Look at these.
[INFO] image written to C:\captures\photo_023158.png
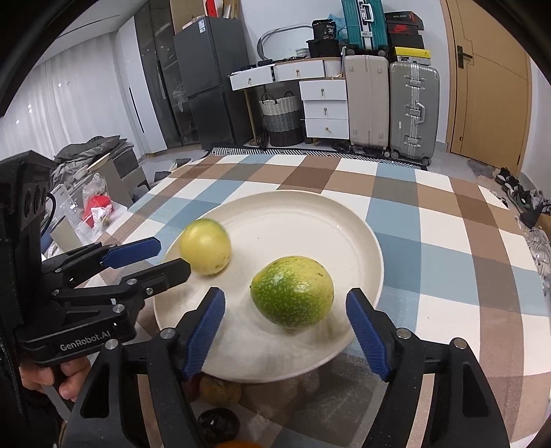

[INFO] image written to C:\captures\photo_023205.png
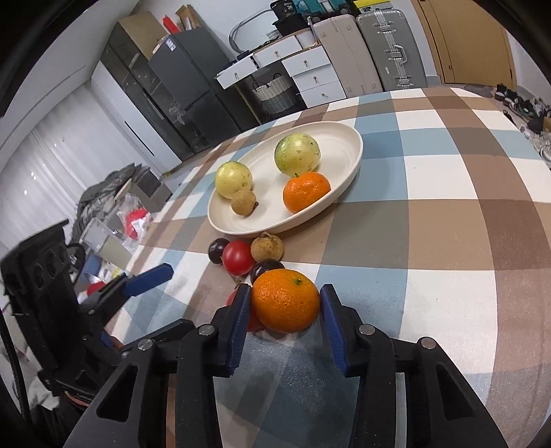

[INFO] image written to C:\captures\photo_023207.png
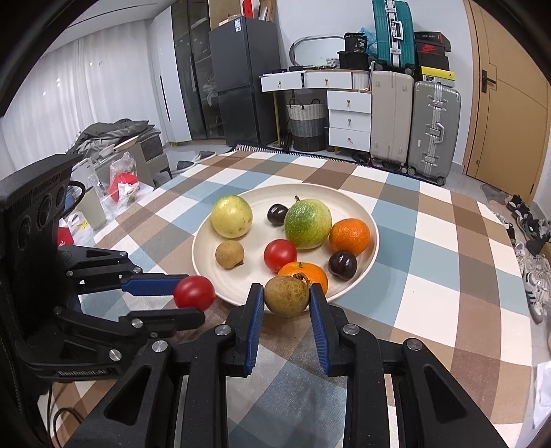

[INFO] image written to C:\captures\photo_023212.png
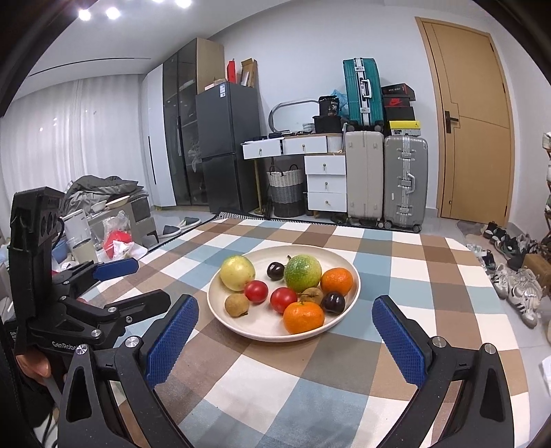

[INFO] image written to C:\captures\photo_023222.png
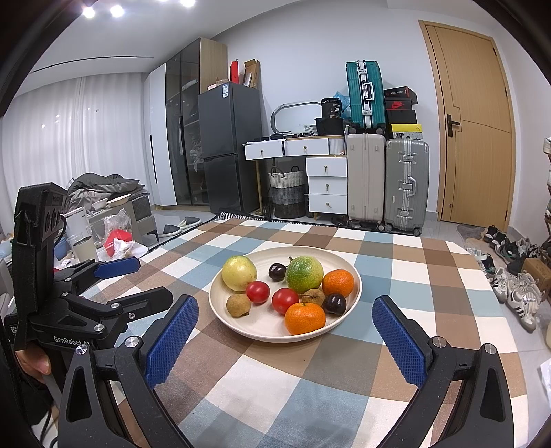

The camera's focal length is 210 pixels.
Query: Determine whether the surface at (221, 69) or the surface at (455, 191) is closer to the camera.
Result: surface at (455, 191)
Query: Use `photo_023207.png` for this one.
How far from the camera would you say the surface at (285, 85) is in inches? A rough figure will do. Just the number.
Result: 55
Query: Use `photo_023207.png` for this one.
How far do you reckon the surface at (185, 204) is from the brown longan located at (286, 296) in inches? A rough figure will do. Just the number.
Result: 12
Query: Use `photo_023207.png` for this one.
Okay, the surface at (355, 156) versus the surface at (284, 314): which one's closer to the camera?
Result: surface at (284, 314)
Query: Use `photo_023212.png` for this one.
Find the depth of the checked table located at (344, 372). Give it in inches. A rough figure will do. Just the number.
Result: 6
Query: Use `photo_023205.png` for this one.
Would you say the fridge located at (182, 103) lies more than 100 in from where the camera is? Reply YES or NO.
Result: NO
